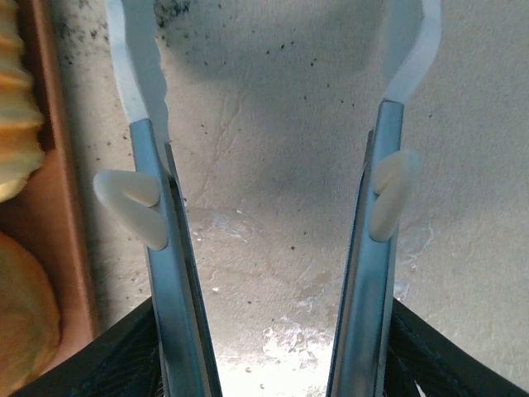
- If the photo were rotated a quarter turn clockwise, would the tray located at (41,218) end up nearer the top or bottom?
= top
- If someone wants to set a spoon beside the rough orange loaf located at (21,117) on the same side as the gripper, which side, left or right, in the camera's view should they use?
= right
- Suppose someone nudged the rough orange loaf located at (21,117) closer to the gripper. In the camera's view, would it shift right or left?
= right
